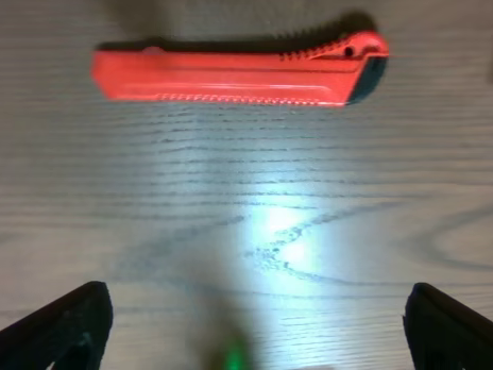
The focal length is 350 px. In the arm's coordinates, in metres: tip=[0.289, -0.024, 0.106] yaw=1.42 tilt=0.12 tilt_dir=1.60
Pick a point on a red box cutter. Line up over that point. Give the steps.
Red box cutter: at (327, 76)
Going straight down, the gripper lands at: (231, 150)
Offset right in the picture ≈ 0.048 m
Offset up in the picture ≈ 0.045 m
Picture right, in the arm's axes = (cos(yaw), sin(yaw)) = (cos(1.42), sin(1.42)) = (0.150, 0.989)
Picture up, in the arm's axes = (-sin(yaw), cos(yaw)) = (-0.989, 0.150)
Move = offset right × picture right + offset up × picture up = 0.048 × (0.150, 0.989) + 0.045 × (-0.989, 0.150) = (-0.037, 0.054) m
New position = tip + move = (0.289, -0.024) + (-0.037, 0.054) = (0.252, 0.030) m
Length of the move = √((-0.037)² + 0.054²) = 0.065 m
Already lined up (within 0.02 m)? 0.065 ≥ 0.02, so no
